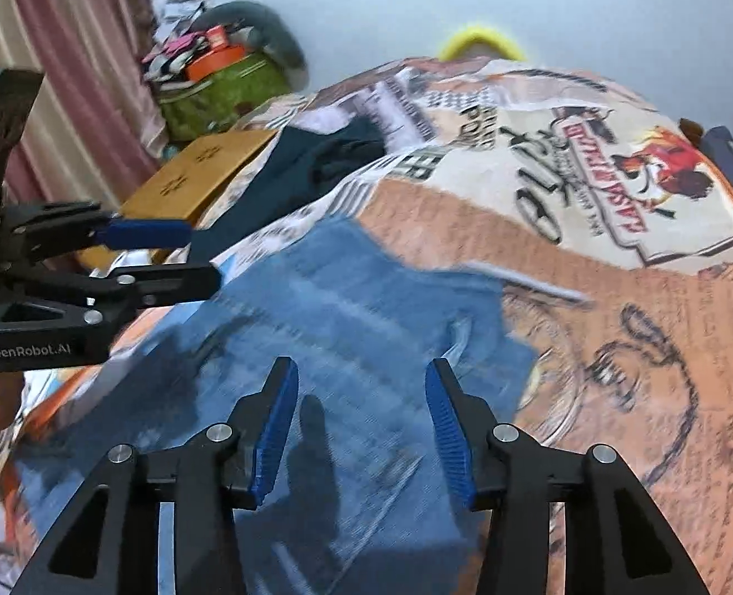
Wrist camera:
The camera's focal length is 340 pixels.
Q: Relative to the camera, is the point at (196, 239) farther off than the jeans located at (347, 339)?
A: Yes.
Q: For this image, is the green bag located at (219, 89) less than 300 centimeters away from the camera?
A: Yes.
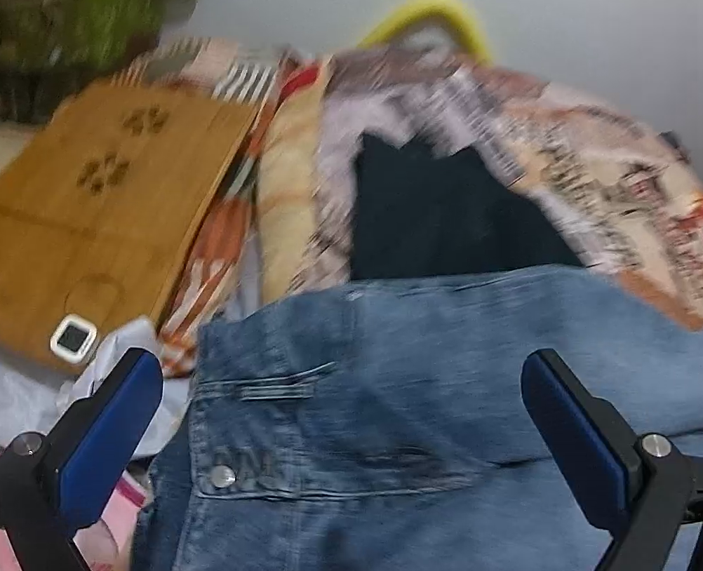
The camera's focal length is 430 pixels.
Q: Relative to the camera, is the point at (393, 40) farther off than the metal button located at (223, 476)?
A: Yes.
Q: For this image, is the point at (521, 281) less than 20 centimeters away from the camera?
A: No.
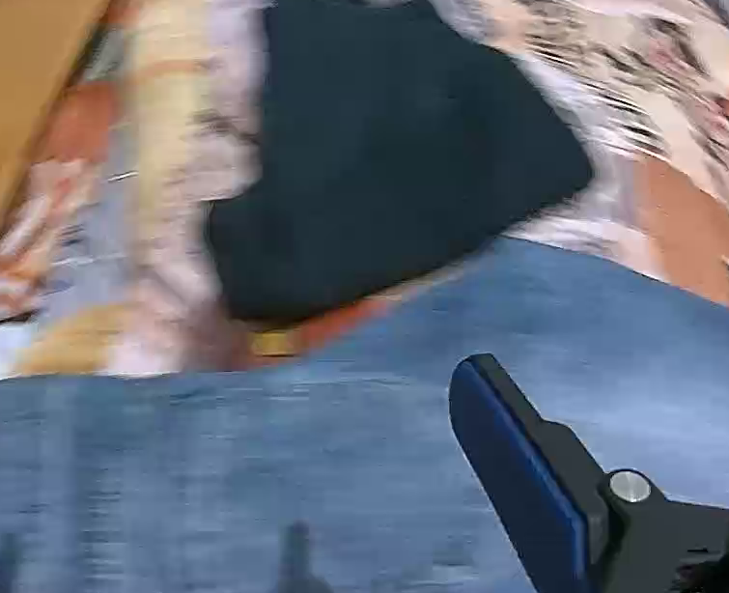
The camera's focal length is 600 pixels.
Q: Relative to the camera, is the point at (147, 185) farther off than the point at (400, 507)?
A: Yes.
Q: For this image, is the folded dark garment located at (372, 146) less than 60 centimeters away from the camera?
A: Yes.
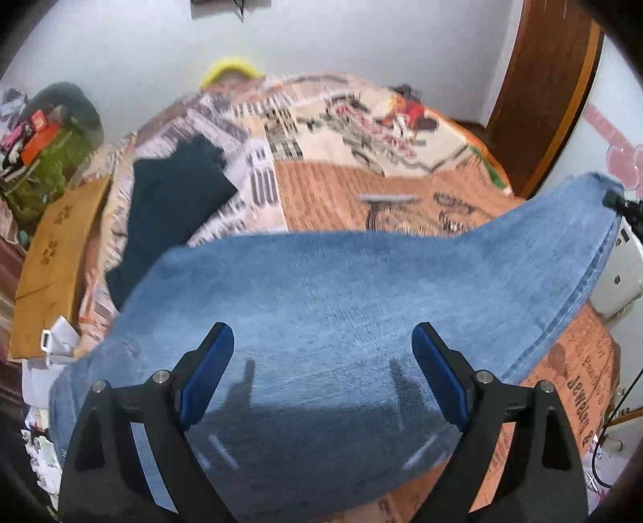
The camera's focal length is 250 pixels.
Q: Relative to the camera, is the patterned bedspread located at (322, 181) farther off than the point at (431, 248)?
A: Yes.
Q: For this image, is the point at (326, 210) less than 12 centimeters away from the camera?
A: No.
